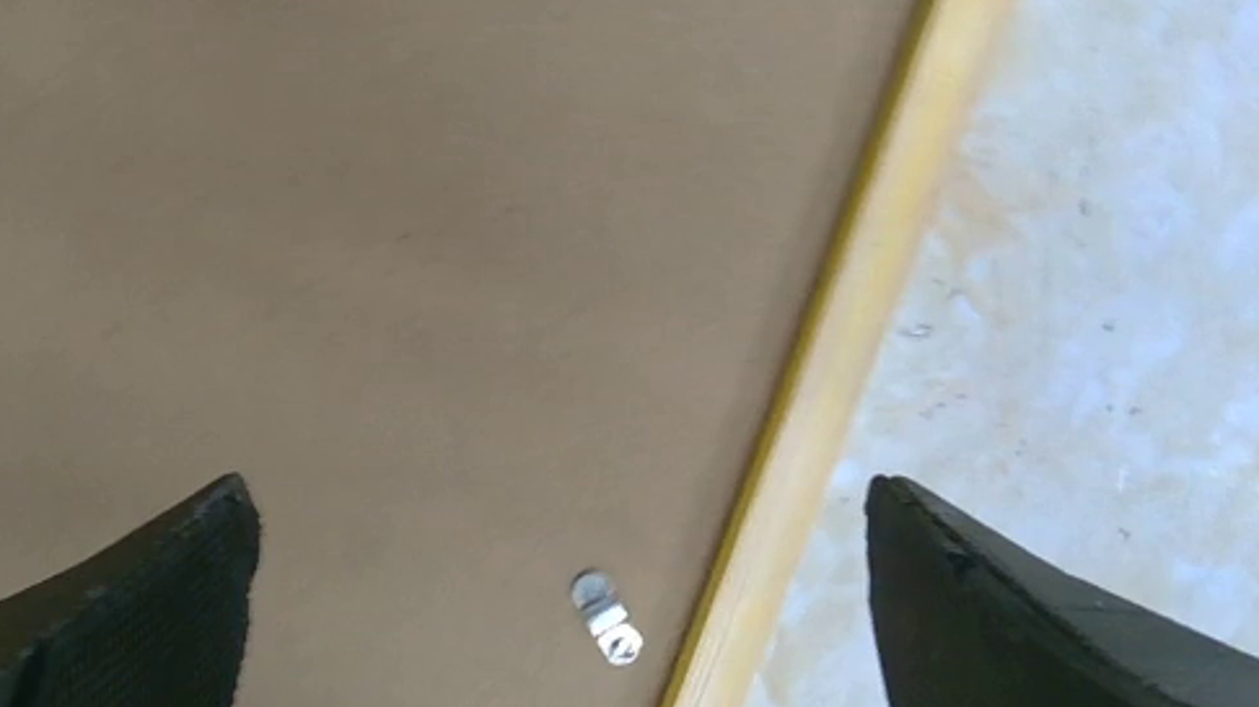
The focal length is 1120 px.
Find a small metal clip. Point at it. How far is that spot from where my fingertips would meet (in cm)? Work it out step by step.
Where the fingertips would meet: at (565, 508), depth ≈ 14.9 cm
Small metal clip: at (607, 622), depth ≈ 25.4 cm
Forward = object depth - fingertip depth = 25.4 - 14.9 = 10.5 cm
Right of the fingertips ≈ 1.0 cm
Down from the fingertips ≈ 4.0 cm
Distance = sqrt(forward^2 + right^2 + down^2) = sqrt(10.5^2 + 1.0^2 + 4.0^2) = 11.3 cm
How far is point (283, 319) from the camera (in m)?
0.234
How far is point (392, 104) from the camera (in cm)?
22.8
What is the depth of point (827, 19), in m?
0.232
